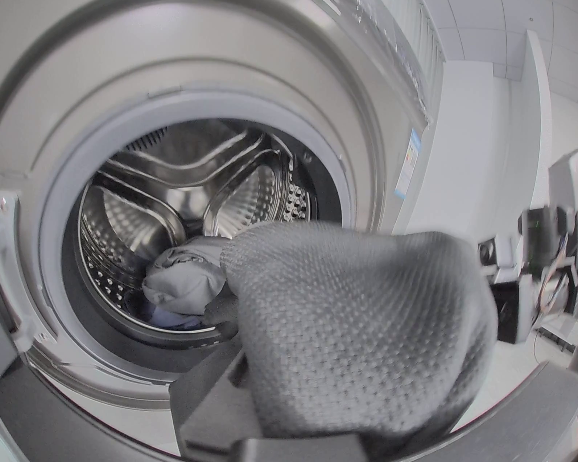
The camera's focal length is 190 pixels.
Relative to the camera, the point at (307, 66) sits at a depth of 4.6 inches.
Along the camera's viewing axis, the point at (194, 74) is 3.2 inches out.
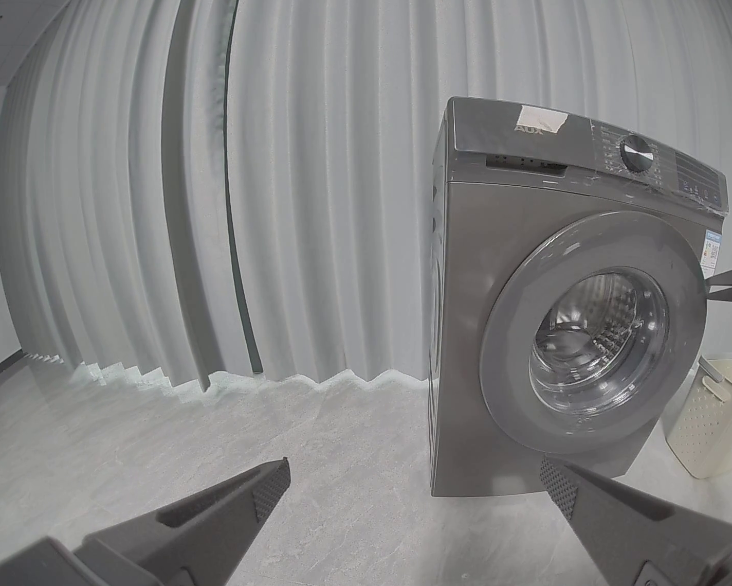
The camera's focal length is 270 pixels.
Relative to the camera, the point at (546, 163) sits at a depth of 11.7 inches.
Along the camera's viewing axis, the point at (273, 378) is 43.6 inches out.
